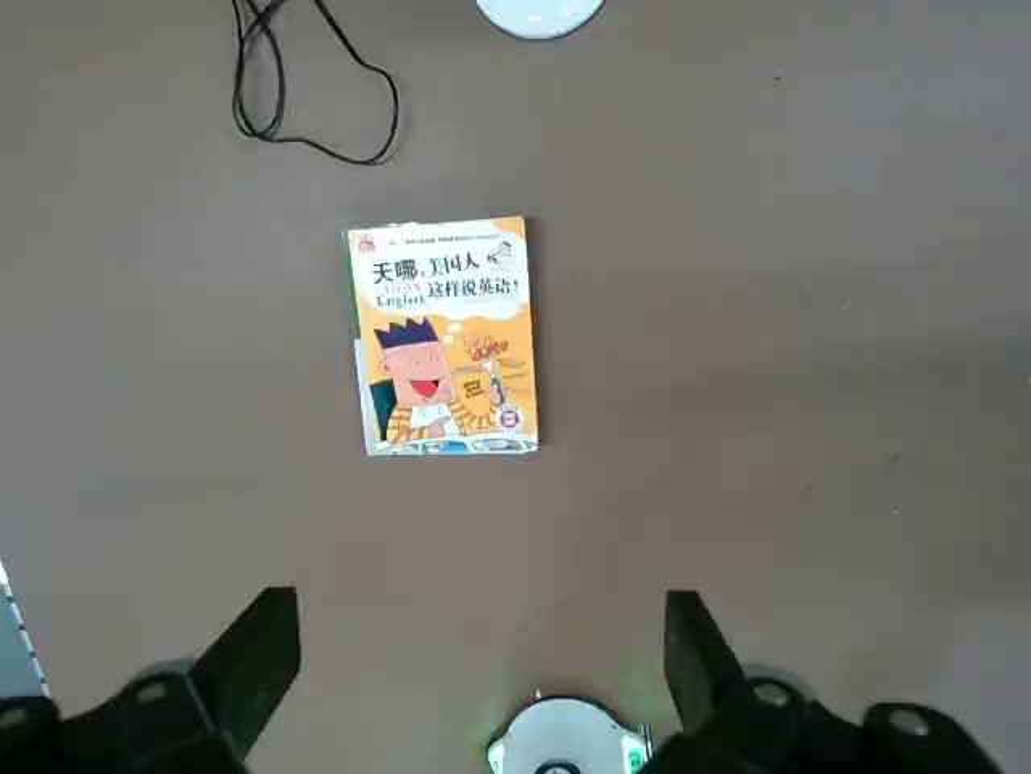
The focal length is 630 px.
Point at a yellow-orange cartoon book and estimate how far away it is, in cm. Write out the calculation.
Location: (442, 289)
Edges: (434, 224), (448, 454)
Span in the image = sqrt((448 - 434)^2 + (454 - 224)^2) = 230 px
True span: about 23.5 cm
Distance = focal length * true span / span in the image = 630 * 23.5 / 230 = 64.4 cm
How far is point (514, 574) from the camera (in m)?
0.72
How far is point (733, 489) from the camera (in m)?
0.67
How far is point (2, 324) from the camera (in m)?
0.70
